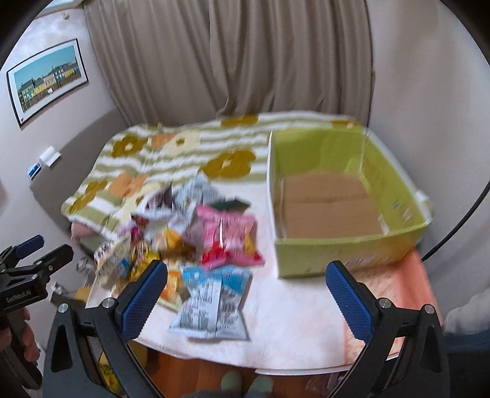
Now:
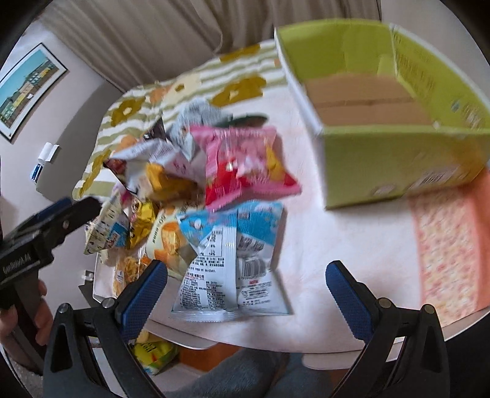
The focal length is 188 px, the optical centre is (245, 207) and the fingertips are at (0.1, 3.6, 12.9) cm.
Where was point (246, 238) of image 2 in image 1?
[226, 288]
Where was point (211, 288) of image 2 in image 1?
[202, 315]
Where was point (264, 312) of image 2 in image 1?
[231, 335]
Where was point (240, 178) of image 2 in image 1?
[226, 252]
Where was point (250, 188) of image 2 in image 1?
[231, 258]
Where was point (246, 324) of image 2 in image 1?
[217, 344]
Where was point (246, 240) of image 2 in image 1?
[225, 289]
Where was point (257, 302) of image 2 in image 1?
[228, 327]
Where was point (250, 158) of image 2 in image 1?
[235, 239]
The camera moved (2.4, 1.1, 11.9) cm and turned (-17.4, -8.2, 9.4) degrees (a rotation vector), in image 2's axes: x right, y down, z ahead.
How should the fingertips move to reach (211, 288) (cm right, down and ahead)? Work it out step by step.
Match in image 1: (202, 315)
Lens distortion: too large to triangulate
Depth ≈ 16.6 cm
Right of the camera ≈ -3.2 cm
Down from the camera ≈ 7.8 cm
Offset = (right, down, depth) - fingertips = (-3.2, 7.8, 16.6) - (0.1, 3.6, 12.9) = (-3.3, 4.2, 3.7) cm
Between the fingers? no
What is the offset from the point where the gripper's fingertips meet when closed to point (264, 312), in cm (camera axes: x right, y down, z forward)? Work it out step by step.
Match in image 1: (231, 335)
Lens distortion: too large to triangulate
Depth ≈ 16.8 cm
Right of the camera ≈ 2.0 cm
Down from the camera ≈ 10.6 cm
Offset = (right, down, depth) - fingertips = (2.0, 10.6, 16.8) - (0.1, 3.6, 12.9) = (1.9, 7.0, 3.9) cm
Between the fingers? no
